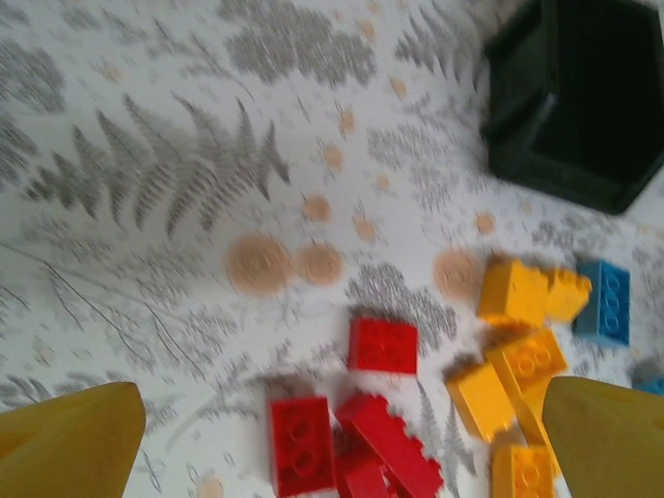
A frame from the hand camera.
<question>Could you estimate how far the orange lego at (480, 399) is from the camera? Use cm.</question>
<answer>~26.3 cm</answer>
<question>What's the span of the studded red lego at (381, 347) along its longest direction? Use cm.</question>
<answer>~4.4 cm</answer>
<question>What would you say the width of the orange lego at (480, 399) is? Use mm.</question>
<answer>~34 mm</answer>
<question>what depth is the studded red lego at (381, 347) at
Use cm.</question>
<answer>~24.8 cm</answer>
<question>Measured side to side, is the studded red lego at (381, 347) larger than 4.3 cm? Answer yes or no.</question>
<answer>No</answer>
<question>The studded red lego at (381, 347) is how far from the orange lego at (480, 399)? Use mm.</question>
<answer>~79 mm</answer>
